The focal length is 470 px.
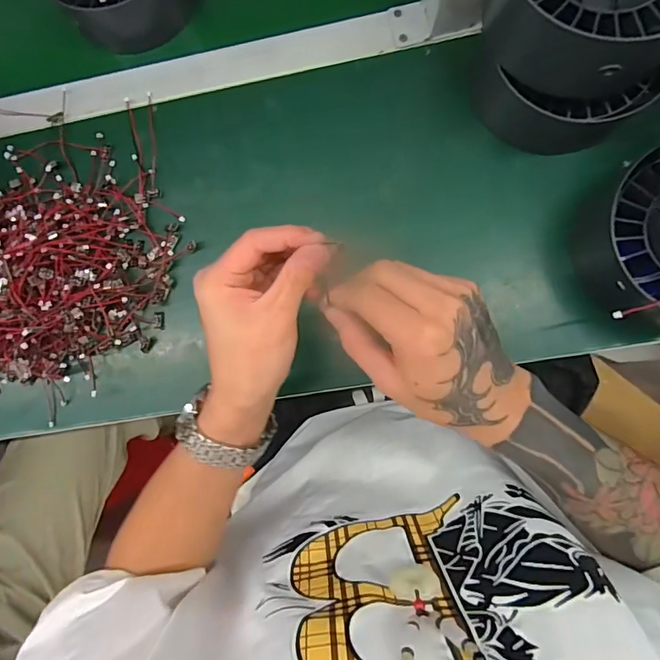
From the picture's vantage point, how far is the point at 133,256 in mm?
415

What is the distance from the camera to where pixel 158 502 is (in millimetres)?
338

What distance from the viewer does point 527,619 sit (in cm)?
25.4

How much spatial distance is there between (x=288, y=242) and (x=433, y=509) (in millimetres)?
232

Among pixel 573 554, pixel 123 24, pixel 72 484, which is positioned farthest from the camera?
pixel 72 484

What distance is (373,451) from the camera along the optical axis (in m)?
0.458

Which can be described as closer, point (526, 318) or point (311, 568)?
point (311, 568)

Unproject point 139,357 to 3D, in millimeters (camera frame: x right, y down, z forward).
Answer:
(-179, 24, 423)

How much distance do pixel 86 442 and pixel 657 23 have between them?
75.3 cm

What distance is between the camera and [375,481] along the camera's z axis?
0.423 meters

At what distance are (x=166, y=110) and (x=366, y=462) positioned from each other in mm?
387

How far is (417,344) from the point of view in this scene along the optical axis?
241 millimetres

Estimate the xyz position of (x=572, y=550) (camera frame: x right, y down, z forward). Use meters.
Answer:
(0.132, 0.120, 0.277)

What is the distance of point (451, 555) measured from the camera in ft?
1.034

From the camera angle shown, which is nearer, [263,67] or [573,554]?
[573,554]

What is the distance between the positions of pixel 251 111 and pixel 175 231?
130mm

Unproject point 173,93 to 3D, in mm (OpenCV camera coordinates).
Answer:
(-155, -234, 433)

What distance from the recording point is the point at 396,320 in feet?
0.802

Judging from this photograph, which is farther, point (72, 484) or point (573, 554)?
point (72, 484)

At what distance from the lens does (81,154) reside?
431 mm

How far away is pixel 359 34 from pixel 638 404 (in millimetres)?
866

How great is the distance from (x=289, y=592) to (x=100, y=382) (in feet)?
0.842

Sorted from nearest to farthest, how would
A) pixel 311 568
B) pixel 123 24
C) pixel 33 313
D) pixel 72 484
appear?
pixel 311 568 → pixel 33 313 → pixel 123 24 → pixel 72 484
